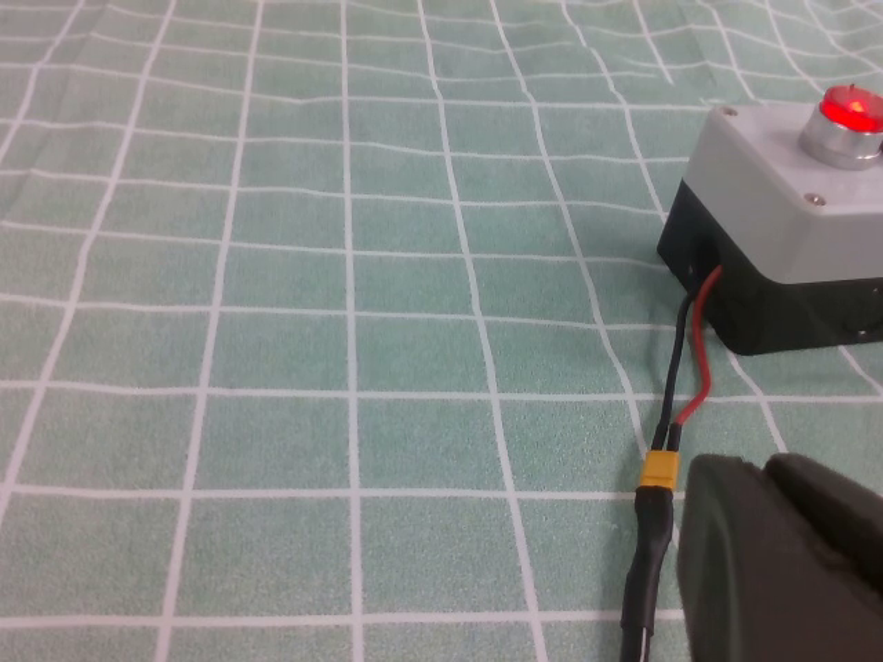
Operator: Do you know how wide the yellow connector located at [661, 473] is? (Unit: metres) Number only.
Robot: 0.011
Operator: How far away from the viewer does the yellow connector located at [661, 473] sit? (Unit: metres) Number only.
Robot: 0.258
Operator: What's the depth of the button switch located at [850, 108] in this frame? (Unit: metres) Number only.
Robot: 0.288
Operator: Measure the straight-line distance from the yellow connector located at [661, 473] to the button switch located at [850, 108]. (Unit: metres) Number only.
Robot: 0.144
